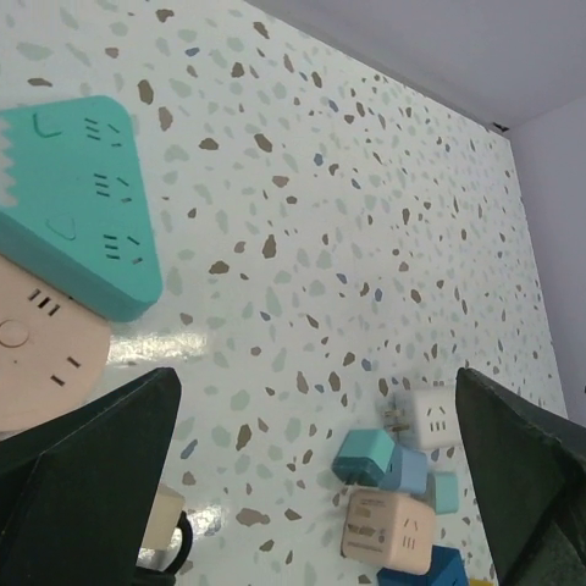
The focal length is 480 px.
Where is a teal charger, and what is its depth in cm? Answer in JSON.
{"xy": [44, 183], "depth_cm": 25.0}
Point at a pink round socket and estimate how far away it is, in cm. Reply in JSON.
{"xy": [25, 350], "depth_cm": 24.9}
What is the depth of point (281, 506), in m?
0.379
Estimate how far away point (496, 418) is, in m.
0.109
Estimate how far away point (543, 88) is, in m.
0.793
